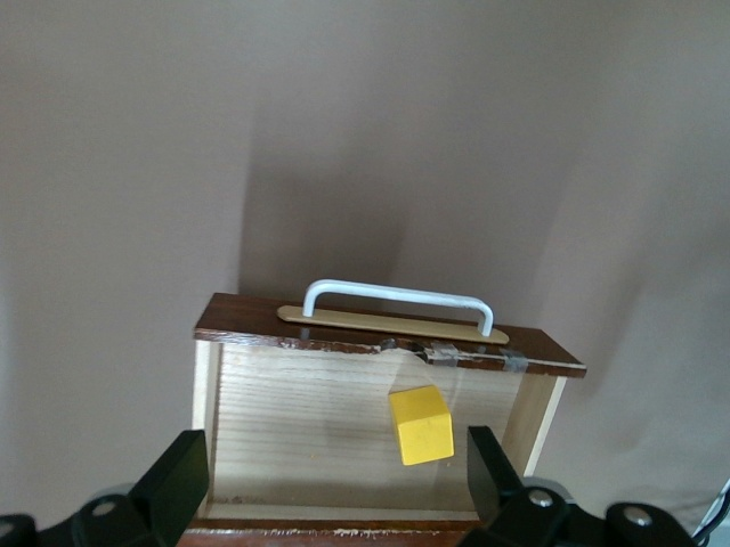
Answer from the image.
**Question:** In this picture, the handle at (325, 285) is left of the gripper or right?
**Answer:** Left.

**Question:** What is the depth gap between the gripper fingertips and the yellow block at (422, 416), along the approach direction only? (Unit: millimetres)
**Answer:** ~222 mm.

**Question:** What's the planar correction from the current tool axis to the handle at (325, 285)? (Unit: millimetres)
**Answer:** 21 mm to the left, then 29 mm up.

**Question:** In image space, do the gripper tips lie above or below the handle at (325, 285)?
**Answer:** Below.

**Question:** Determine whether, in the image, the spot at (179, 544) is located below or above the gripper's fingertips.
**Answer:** Below.

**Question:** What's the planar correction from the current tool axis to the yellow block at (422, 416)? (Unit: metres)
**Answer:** 0.062 m to the right, then 0.093 m down.

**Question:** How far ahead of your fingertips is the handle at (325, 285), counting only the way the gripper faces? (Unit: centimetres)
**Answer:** ~20.0 cm.

